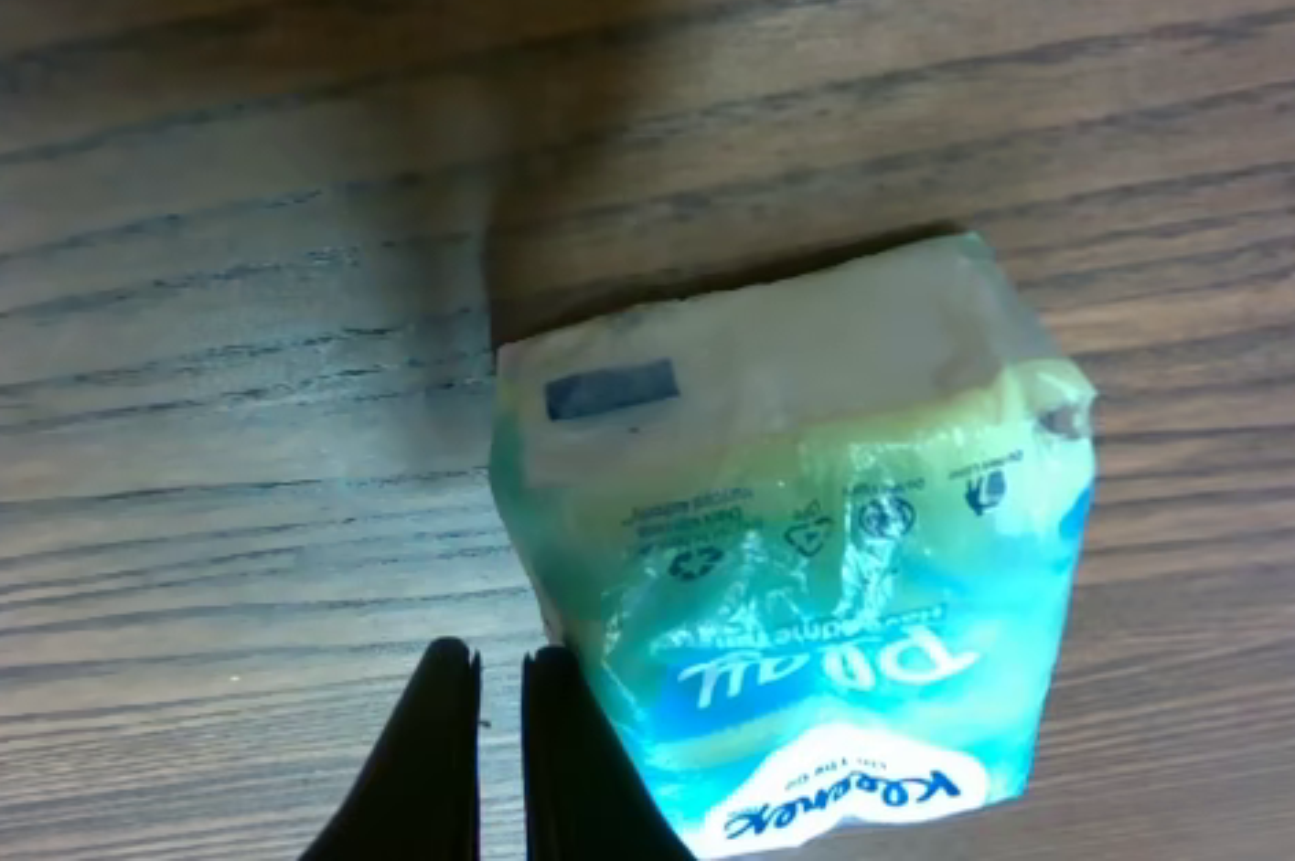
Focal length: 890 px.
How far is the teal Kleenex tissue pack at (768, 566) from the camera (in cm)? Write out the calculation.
Physical size ≈ 4.9 cm
Edges: (544, 617), (1093, 493)
Size in the image = sqrt((1093 - 544)^2 + (617 - 493)^2) = 563 px
Depth = focal length * physical size / size in the image = 890 * 4.9 / 563 = 7.7 cm
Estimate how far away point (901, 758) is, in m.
0.101
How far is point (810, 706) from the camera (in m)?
0.093
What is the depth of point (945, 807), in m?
0.108
